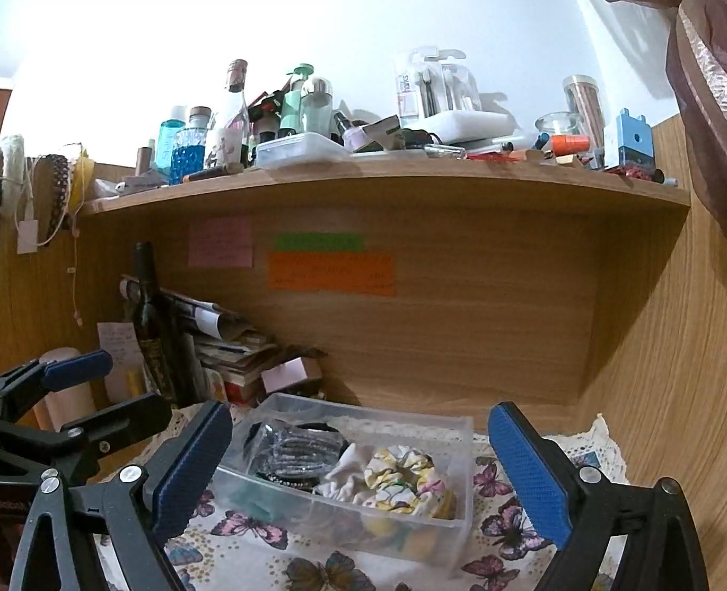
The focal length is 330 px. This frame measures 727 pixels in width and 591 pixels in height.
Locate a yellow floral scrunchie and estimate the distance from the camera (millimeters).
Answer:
(401, 475), 270 millimeters

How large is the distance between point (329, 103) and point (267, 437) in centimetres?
39.7

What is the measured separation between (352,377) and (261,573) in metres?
0.345

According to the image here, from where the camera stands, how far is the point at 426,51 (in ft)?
1.217

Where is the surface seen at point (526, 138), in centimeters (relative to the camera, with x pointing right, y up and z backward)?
(14.6, 14.4, -24.5)

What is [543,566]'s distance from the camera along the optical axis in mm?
187

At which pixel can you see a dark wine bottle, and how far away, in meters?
(153, 327), 0.377 meters

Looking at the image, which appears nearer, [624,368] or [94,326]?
[624,368]

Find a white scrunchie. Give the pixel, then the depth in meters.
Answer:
[344,471], 0.282 meters

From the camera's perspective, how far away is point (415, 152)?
0.247 metres

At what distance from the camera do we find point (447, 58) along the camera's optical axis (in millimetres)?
373

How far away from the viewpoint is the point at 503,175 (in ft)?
0.751

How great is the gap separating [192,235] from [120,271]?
15.3cm

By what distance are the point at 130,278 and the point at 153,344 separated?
0.508 feet

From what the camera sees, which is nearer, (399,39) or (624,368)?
(624,368)

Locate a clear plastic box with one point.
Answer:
[460, 502]

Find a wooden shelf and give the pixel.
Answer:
(394, 183)

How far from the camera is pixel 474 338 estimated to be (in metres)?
0.466

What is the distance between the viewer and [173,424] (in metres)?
0.389

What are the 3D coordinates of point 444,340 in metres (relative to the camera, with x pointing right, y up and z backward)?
(0.121, -0.067, -0.477)

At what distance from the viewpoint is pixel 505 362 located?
1.504 feet

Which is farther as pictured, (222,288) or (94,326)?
(222,288)
